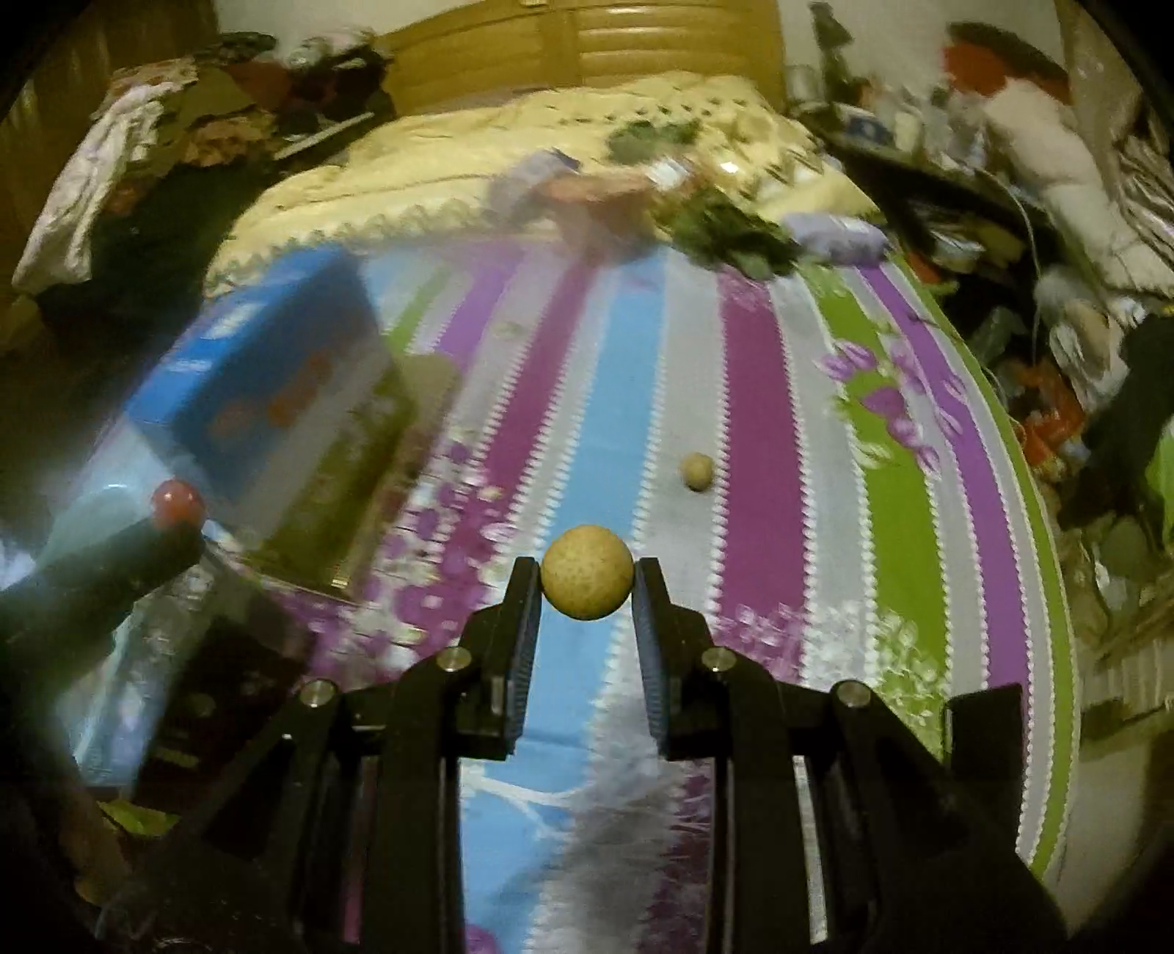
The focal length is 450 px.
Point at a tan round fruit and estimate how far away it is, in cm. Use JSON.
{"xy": [588, 561], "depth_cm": 11.1}
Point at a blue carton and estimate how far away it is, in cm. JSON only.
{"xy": [242, 409], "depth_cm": 19.2}
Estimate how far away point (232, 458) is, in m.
0.189
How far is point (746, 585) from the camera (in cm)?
26.8
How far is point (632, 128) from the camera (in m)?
0.634
